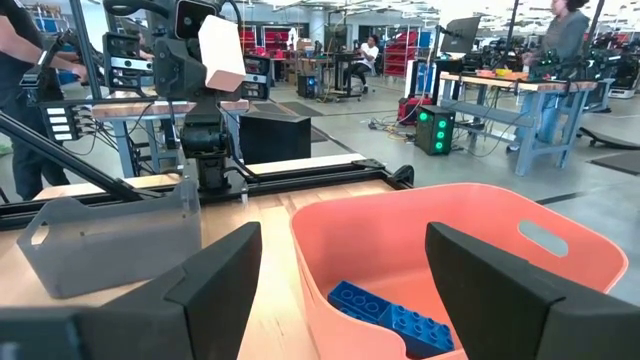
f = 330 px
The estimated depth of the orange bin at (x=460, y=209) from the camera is 41.2 centimetres.
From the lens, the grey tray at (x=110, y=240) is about 37.5 centimetres away.
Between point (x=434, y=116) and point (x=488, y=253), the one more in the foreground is point (x=488, y=253).
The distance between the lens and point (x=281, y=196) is 65.4 centimetres.
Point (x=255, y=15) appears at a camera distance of 505.2 centimetres.
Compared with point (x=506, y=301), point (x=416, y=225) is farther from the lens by 33.8 centimetres.
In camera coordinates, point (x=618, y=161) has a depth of 342.6 centimetres.
